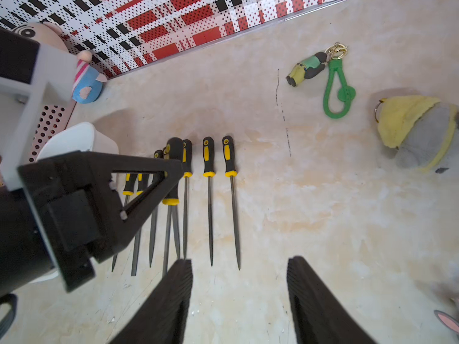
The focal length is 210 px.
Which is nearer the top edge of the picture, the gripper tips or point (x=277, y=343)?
the gripper tips
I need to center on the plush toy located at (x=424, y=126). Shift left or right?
right
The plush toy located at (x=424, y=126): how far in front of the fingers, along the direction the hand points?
12.2 cm
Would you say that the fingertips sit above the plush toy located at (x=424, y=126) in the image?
no
